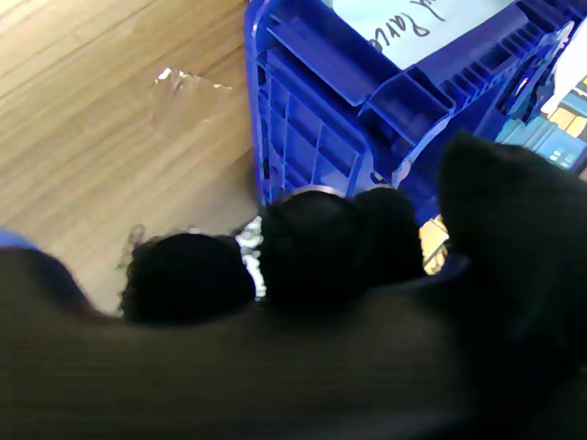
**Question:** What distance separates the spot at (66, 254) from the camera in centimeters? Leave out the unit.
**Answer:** 35.2

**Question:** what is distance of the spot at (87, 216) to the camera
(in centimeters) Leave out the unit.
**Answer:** 33.5

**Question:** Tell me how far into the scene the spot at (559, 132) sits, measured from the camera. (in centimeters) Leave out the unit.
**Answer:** 55.4

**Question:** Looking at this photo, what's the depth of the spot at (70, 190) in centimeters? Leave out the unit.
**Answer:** 30.6

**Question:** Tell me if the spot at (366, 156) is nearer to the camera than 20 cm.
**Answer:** no

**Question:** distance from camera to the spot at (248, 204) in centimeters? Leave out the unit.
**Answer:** 50.8

